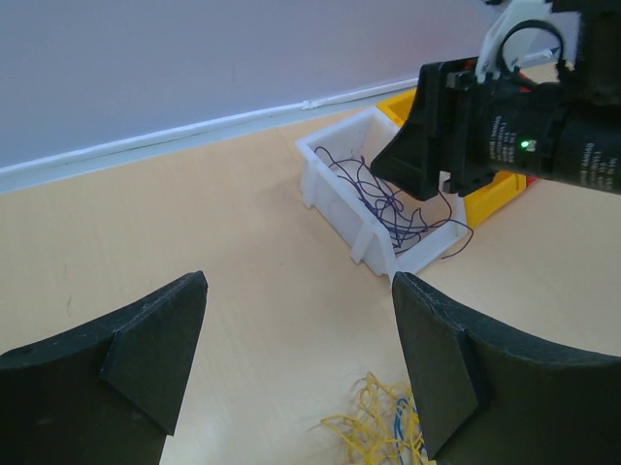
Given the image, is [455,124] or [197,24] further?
[197,24]

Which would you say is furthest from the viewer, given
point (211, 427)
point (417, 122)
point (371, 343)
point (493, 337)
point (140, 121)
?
point (140, 121)

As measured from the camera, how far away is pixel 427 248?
404mm

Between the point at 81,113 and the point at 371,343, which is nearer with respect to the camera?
the point at 371,343

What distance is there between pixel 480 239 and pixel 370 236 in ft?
0.59

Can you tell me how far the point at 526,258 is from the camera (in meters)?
0.46

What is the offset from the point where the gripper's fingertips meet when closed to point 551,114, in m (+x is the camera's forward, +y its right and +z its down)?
(0.066, 0.142, -0.087)

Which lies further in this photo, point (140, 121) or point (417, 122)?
point (140, 121)

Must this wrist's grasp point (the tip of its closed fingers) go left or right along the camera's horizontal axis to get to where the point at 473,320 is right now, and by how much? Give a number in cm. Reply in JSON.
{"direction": "right", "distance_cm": 4.5}

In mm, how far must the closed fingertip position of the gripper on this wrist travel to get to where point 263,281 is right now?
258

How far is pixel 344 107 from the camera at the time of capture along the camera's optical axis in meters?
0.58

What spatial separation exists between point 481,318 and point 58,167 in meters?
0.51

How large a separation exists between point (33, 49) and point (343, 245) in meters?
0.36

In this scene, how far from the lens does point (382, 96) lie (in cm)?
60.5

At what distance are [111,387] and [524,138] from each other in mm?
248

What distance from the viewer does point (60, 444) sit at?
67 mm

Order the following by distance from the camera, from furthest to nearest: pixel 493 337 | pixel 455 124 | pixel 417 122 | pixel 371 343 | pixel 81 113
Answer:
1. pixel 81 113
2. pixel 371 343
3. pixel 417 122
4. pixel 455 124
5. pixel 493 337

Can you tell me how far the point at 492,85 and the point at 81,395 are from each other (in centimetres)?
27.9

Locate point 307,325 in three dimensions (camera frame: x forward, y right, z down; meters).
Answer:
(0.383, -0.006, 0.089)

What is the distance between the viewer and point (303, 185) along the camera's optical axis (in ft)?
1.45

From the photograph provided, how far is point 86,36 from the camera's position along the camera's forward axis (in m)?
0.36

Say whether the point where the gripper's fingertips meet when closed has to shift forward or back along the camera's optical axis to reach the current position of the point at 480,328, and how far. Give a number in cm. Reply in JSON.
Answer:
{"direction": "back", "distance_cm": 6.2}

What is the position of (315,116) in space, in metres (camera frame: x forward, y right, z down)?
(0.555, 0.004, -0.178)

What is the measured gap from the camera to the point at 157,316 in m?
0.10

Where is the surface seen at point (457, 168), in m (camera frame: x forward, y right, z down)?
(0.275, 0.105, -0.051)

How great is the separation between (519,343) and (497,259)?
0.42m

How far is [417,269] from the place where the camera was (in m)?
0.40
